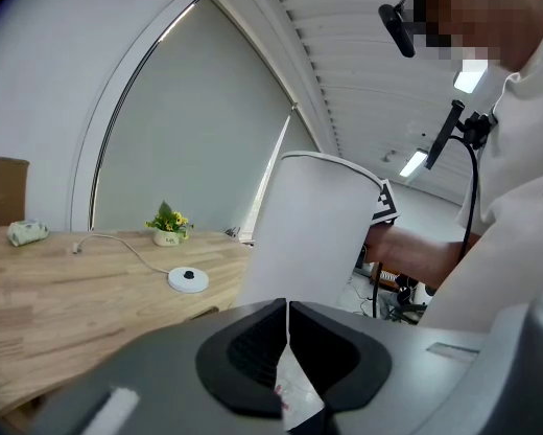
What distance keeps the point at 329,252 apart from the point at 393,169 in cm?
450.6

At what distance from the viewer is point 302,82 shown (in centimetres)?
170.3

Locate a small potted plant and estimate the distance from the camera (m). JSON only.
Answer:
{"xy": [167, 224], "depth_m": 0.697}

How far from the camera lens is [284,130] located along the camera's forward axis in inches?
83.21

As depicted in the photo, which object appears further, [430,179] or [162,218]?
[430,179]

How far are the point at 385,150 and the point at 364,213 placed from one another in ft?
12.136

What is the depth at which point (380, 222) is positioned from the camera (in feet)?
0.732

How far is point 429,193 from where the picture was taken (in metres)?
2.998

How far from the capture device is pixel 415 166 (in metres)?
2.090

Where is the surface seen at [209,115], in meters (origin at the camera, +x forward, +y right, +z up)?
(1.177, -0.532, 0.855)

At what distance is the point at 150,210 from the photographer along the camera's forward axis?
1.047m

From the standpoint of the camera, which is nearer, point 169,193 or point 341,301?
point 169,193

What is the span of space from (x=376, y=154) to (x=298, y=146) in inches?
77.33

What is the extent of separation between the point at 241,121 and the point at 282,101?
813mm

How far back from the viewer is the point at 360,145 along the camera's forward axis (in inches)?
118.82

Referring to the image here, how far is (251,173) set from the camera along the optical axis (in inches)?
73.54

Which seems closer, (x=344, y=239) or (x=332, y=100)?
(x=344, y=239)

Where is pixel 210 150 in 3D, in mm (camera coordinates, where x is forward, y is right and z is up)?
(1320, -546, 598)
